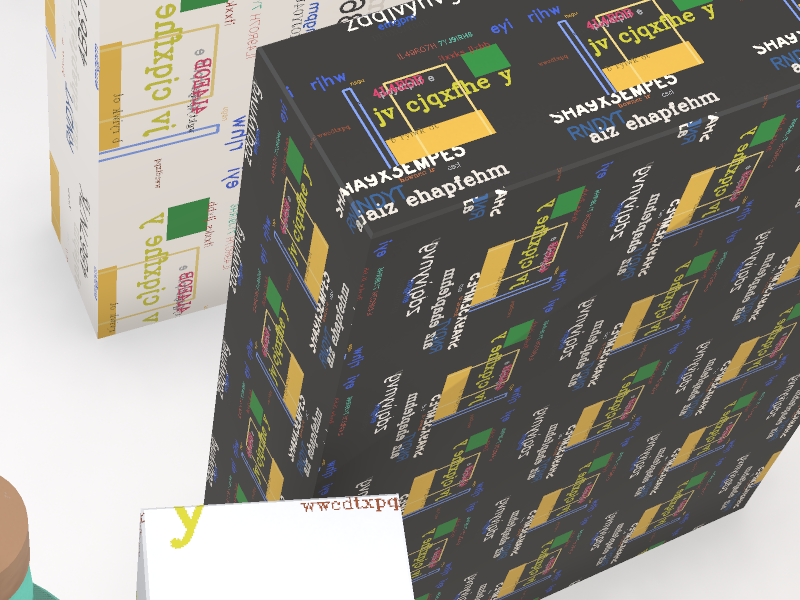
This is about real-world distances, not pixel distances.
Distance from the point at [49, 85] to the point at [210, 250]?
8.6 cm
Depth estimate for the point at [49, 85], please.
65.0 cm
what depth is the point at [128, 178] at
61.9 cm
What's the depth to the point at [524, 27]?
41.7 cm
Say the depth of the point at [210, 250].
67.9 cm
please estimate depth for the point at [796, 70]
42.2 cm
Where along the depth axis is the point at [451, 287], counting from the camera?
41.6 cm
